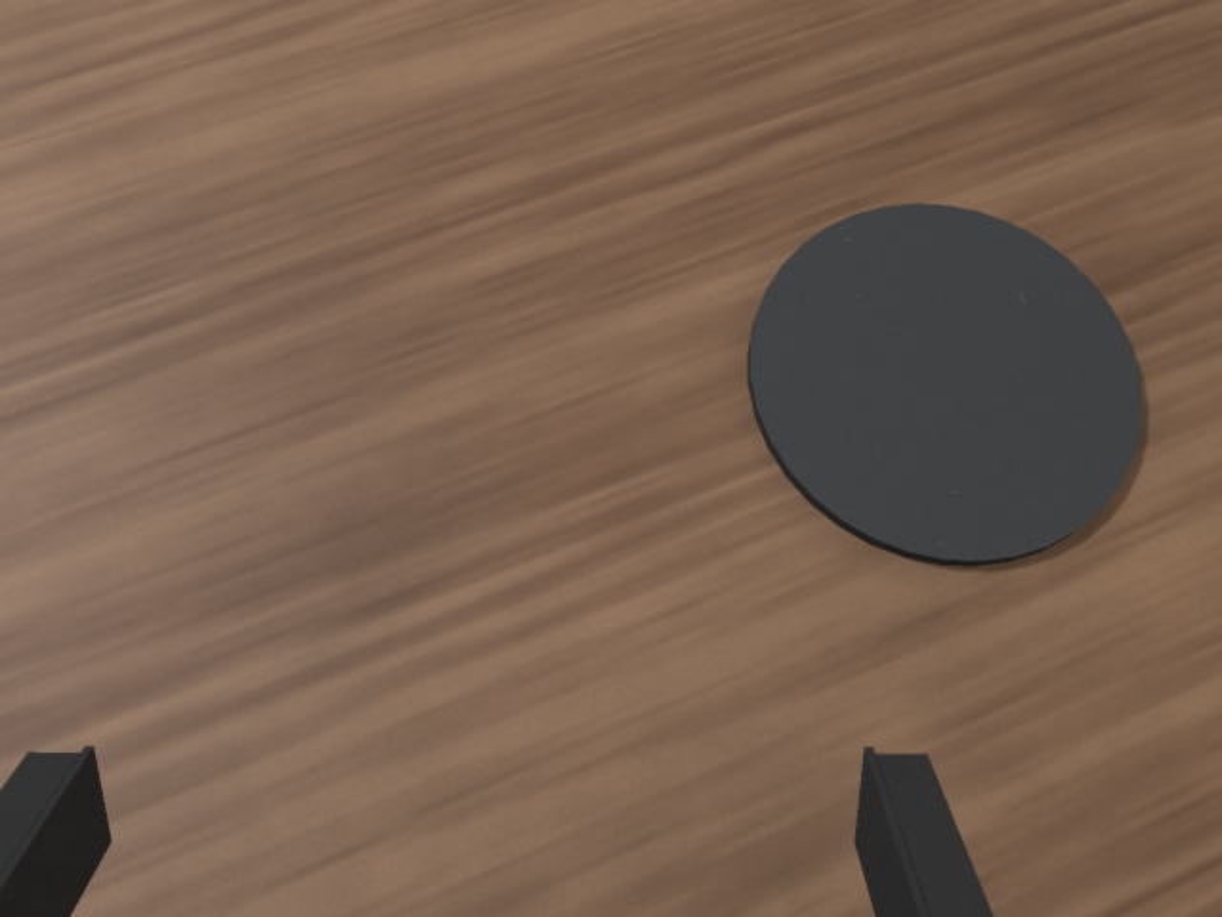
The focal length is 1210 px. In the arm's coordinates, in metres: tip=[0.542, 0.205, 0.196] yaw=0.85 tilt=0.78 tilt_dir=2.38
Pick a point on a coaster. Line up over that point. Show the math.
Coaster: at (944, 384)
Where the gripper would land if it went straight down: (504, 857)
Gap right in the image ~ 0.097 m
Gap up in the image ~ 0.104 m
Image right, in the arm's axes = (cos(yaw), sin(yaw)) = (cos(0.85), sin(0.85)) = (0.660, 0.751)
Image up, in the arm's axes = (-sin(yaw), cos(yaw)) = (-0.751, 0.660)
Move = gap right * image right + gap up * image up = 0.097 * (0.660, 0.751) + 0.104 * (-0.751, 0.660) = (-0.014, 0.141) m
Target = tip + move = (0.542, 0.205) + (-0.014, 0.141) = (0.528, 0.346) m
Distance to move = sqrt((-0.014)**2 + 0.141**2) = 0.142 m
Lined up before moving (within 0.02 m)? 0.142 >= 0.02, so no
